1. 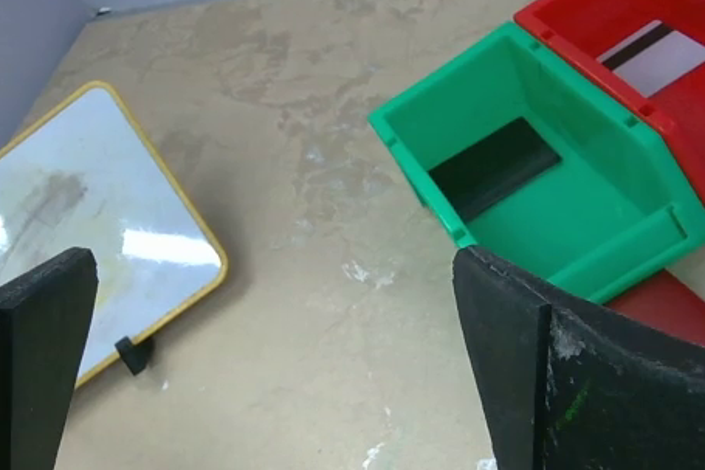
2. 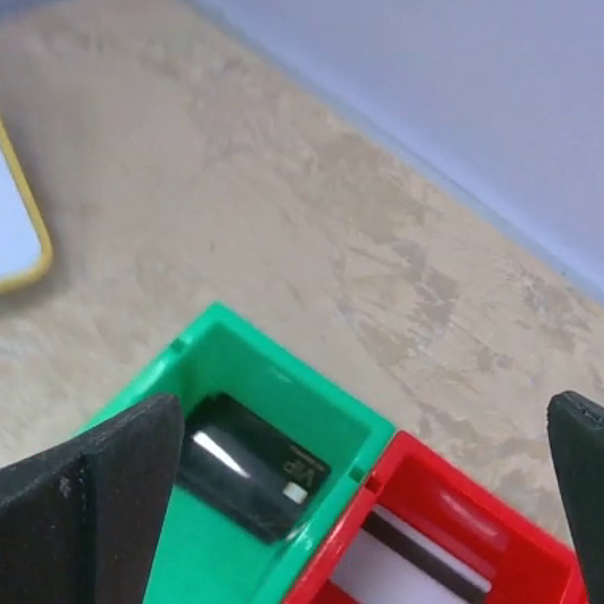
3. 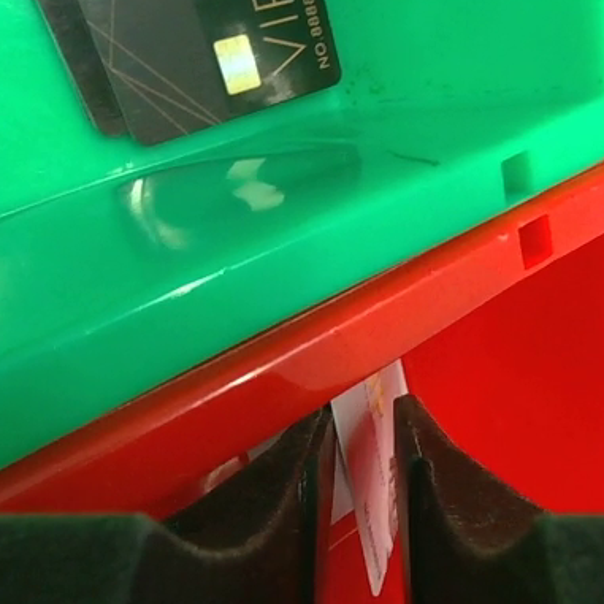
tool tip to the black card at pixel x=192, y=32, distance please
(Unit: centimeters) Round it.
Distance from the claw tips to the black card at pixel x=192, y=32 is estimated at 9 cm.

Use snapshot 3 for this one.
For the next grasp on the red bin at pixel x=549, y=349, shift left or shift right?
In the photo, the red bin at pixel x=549, y=349 is found to the right of the gripper.

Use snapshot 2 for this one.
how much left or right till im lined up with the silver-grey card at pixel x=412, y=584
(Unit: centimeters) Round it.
The lateral offset of the silver-grey card at pixel x=412, y=584 from the gripper fingertips is 3 cm to the right.

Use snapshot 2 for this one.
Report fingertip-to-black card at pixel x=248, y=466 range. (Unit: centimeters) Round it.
From the end effector fingertips to the black card at pixel x=248, y=466 it is 24 cm.

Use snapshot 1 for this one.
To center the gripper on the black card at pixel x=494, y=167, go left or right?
Aligning the TCP with the black card at pixel x=494, y=167 requires a shift to the right.

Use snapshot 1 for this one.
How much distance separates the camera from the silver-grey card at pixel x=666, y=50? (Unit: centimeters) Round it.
The range from the camera to the silver-grey card at pixel x=666, y=50 is 43 cm.

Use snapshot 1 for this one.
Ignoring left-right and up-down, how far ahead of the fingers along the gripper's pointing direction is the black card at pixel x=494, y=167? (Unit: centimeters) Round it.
The forward offset of the black card at pixel x=494, y=167 from the gripper's fingertips along the approach axis is 21 cm.

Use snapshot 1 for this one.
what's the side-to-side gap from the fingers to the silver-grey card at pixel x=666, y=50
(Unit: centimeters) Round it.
In the left-right direction, the silver-grey card at pixel x=666, y=50 is displaced from the claw by 28 cm to the right.

